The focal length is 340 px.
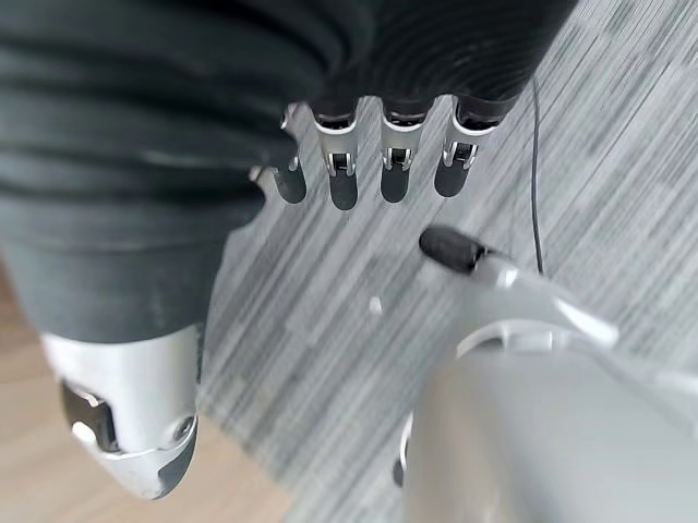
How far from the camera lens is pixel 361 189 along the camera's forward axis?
2.007 ft

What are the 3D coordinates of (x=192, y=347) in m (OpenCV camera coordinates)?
(-0.029, 0.014, 0.071)

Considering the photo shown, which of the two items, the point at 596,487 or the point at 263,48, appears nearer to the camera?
the point at 263,48

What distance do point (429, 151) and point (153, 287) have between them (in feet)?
1.989

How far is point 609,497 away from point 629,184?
0.591 m

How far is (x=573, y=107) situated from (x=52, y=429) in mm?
873

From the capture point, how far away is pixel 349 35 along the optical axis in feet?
0.202

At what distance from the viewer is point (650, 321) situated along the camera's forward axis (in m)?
0.527

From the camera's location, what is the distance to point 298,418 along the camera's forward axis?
645 millimetres

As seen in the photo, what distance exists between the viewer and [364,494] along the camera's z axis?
621 mm

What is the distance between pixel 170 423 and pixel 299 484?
0.678 m

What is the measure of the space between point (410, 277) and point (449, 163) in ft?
1.481

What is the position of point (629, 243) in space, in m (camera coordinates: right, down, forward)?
(0.461, -0.053, 0.531)

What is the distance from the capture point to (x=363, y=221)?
0.612 meters

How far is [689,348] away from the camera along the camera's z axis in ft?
1.697

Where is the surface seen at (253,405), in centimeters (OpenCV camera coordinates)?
(-15.1, 24.7, 66.3)

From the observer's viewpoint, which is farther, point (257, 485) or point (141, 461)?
point (257, 485)

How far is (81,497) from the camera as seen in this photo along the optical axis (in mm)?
413

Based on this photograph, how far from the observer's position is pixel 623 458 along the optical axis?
0.134 metres

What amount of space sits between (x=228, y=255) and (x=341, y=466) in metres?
0.448

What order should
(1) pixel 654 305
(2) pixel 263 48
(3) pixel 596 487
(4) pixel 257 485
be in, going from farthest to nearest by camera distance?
(4) pixel 257 485 → (1) pixel 654 305 → (3) pixel 596 487 → (2) pixel 263 48

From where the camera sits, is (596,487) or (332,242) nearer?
(596,487)

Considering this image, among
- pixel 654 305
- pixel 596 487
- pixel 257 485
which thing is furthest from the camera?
pixel 257 485
